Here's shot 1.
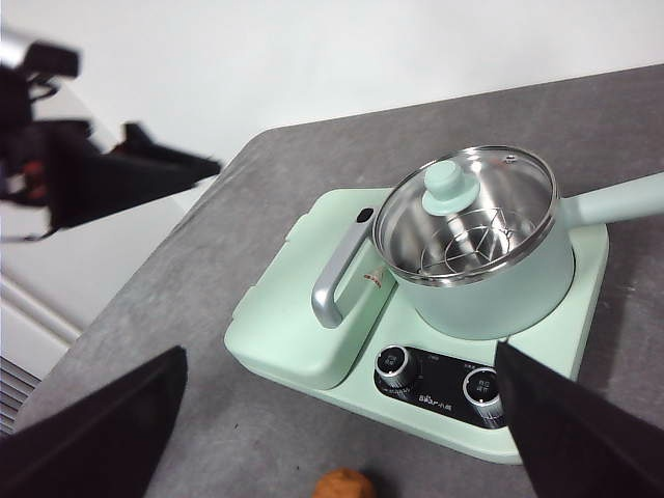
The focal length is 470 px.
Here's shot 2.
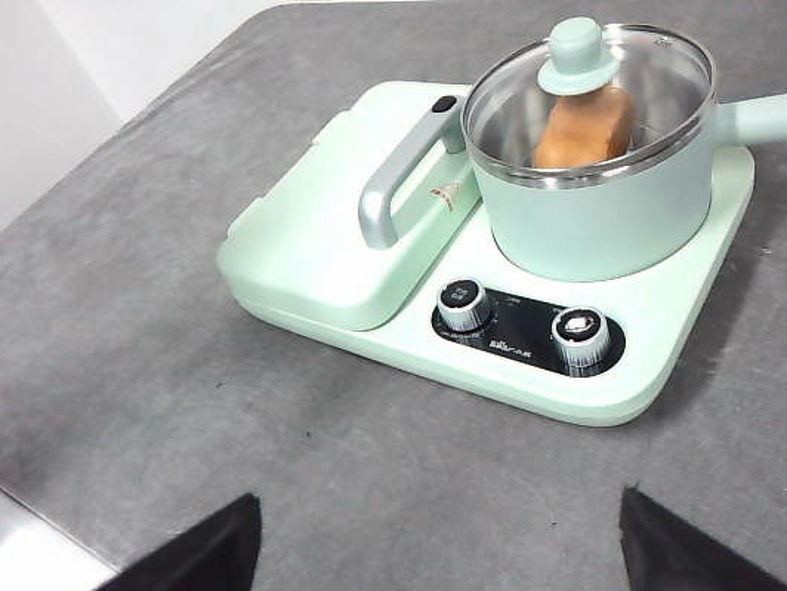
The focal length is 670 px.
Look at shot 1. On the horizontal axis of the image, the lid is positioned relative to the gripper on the right.
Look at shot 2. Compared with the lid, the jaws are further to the left in the image.
